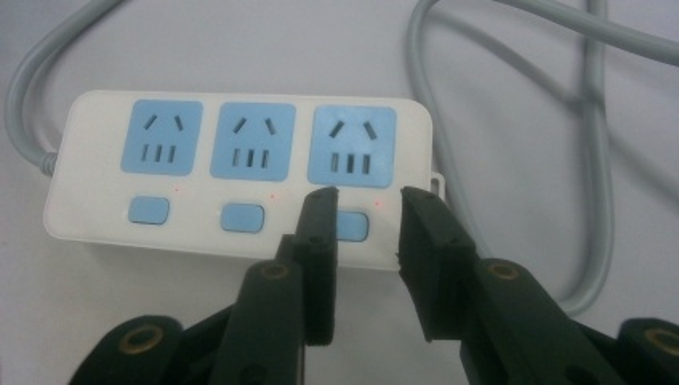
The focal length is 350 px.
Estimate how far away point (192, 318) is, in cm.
16.5
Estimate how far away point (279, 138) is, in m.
0.15
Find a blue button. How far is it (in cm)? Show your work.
Pixel: (149, 207)
Edge pixels: (148, 196), (148, 223)
Size in pixels = 223 − 196 = 27 px
Real size ≈ 1.2 cm
Depth = focal length × real size / size in pixels = 350 × 1.2 / 27 = 15.6 cm
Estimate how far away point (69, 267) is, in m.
0.18
